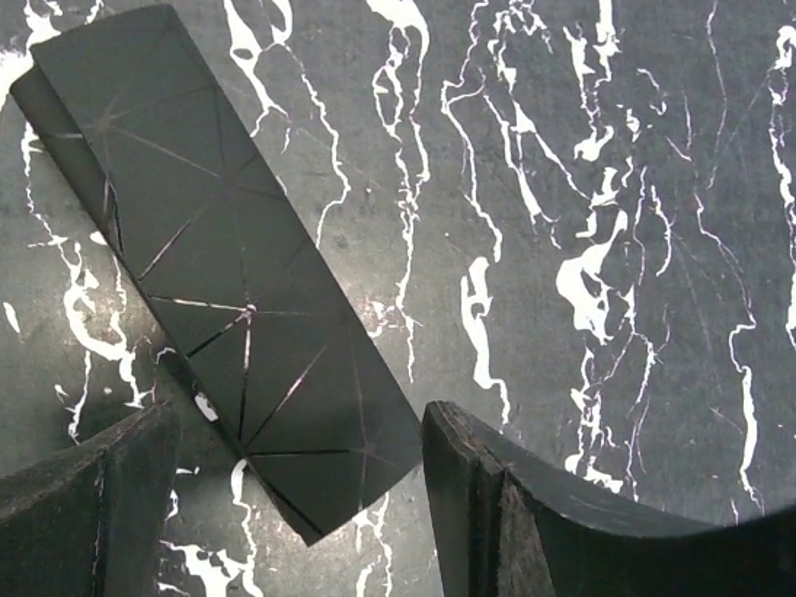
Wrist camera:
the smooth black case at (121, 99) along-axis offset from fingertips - 7.2 centimetres
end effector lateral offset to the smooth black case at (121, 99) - Left: 4.9 centimetres
